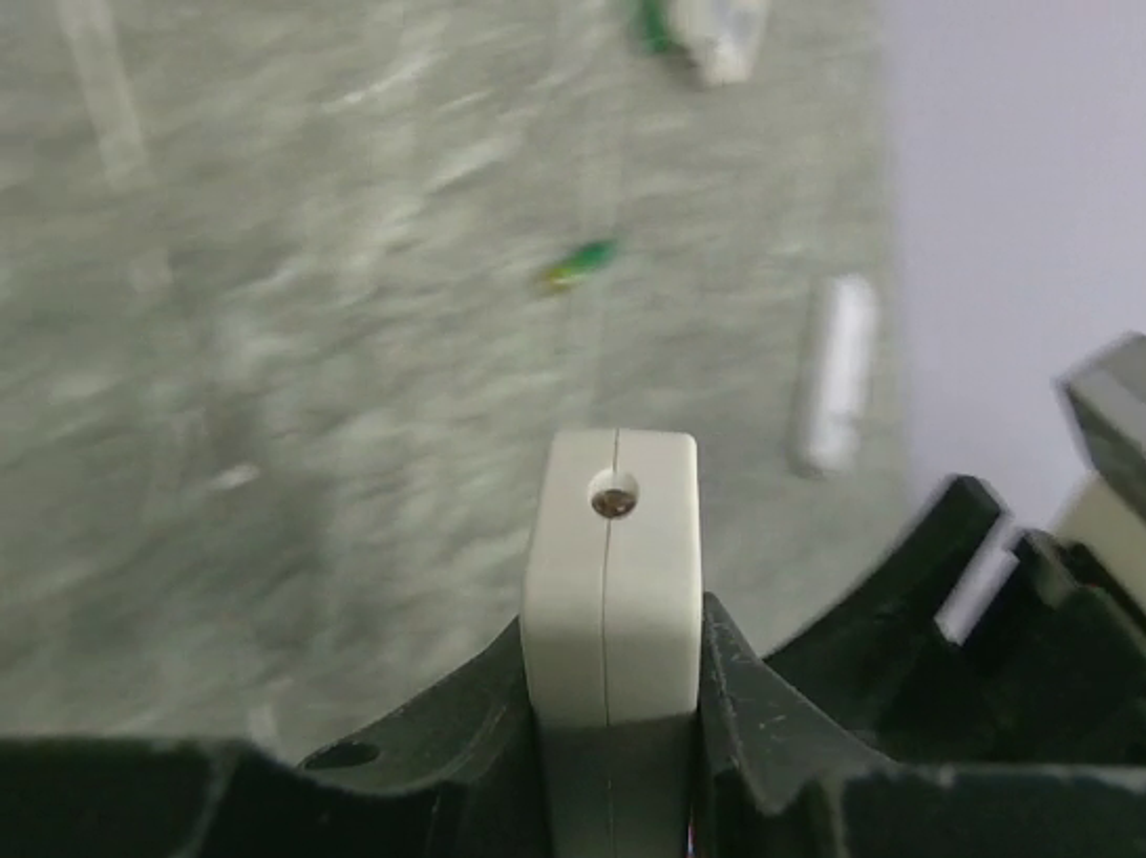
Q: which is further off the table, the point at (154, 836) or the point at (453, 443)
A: The one that's higher is the point at (154, 836).
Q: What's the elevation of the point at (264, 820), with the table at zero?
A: Measured up from the table, the point at (264, 820) is at 0.191 metres.
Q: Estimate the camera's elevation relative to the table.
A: The lens's height over the table is 0.226 metres.
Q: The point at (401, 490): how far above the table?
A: Relative to the table, the height of the point at (401, 490) is 0.000 metres.
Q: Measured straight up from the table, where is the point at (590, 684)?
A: The point at (590, 684) is 0.170 metres above the table.
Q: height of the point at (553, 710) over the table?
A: Relative to the table, the height of the point at (553, 710) is 0.165 metres.
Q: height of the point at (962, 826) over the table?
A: The point at (962, 826) is 0.217 metres above the table.
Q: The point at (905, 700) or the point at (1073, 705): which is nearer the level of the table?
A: The one that's lower is the point at (905, 700).
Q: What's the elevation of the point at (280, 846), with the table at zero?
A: Measured up from the table, the point at (280, 846) is at 0.191 metres.
